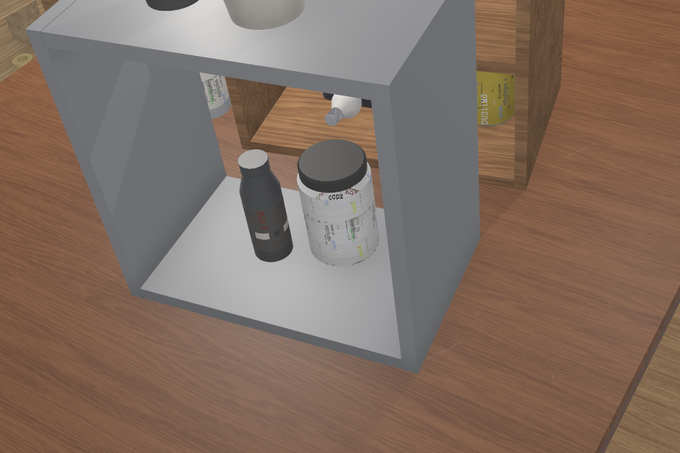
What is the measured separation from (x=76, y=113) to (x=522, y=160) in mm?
474

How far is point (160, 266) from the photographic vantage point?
1.008m

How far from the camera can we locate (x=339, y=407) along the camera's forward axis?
34.05 inches

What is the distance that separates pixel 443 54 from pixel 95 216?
52.5cm

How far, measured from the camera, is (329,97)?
3.918 feet

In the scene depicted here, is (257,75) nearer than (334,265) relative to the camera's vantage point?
Yes

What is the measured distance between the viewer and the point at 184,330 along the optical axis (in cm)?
95.7

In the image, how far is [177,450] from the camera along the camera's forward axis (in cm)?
85.1

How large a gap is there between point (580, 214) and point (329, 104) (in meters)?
0.357

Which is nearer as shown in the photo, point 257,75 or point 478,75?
point 257,75

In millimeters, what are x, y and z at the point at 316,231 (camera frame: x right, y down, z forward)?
(-24, 5, 945)

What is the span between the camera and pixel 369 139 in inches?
44.42

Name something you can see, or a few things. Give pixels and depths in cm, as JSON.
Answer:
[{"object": "bottle", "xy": [264, 207], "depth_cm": 94.0}, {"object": "bulb", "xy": [343, 108], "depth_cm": 113.8}]

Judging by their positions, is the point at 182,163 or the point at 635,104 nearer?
the point at 182,163

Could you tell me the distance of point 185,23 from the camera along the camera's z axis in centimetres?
75.6

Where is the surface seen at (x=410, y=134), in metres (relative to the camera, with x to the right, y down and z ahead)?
(0.054, -0.071, 0.722)

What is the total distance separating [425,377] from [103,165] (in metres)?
0.364

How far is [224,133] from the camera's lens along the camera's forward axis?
47.05 inches
